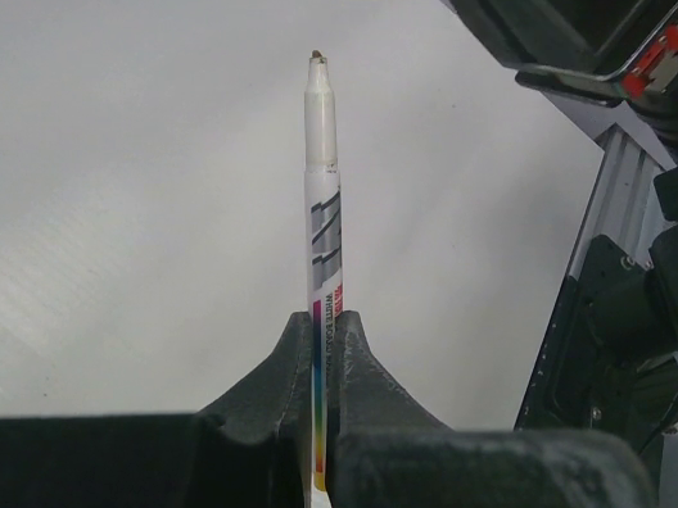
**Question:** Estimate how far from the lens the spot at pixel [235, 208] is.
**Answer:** about 12.6in

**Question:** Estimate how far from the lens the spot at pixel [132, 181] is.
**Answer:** about 11.7in

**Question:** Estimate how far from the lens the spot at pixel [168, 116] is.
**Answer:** about 12.9in

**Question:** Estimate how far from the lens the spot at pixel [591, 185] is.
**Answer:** about 20.4in

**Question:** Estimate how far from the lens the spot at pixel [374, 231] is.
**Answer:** about 14.2in

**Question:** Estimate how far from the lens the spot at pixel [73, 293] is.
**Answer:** about 10.1in

